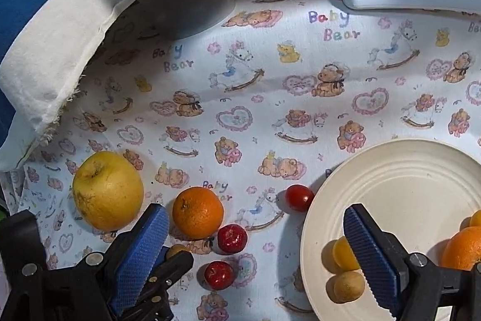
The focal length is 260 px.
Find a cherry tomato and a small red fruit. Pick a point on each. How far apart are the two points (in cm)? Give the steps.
Cherry tomato: at (299, 197), depth ≈ 21.9 cm
Small red fruit: at (231, 236), depth ≈ 21.0 cm
Difference in the image plane ≈ 6.8 cm
Depth difference = 21.9 - 21.0 = 0.9 cm
Distance = sqrt(difference in the image plane^2 + depth difference^2) = sqrt(6.8^2 + 0.9^2) = 6.9 cm
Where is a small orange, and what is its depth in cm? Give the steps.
Position in the image: (197, 216)
Opposite edges: (183, 190), (212, 234)
Size in the image = sqrt((212 - 183)^2 + (234 - 190)^2) = 53 px
True size ≈ 4.8 cm
Depth = focal length * true size / size in the image = 260 * 4.8 / 53 = 23.5 cm
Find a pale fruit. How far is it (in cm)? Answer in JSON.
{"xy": [106, 187], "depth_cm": 22.7}
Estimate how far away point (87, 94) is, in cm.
22.9
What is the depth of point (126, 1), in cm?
13.3
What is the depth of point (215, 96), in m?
0.23
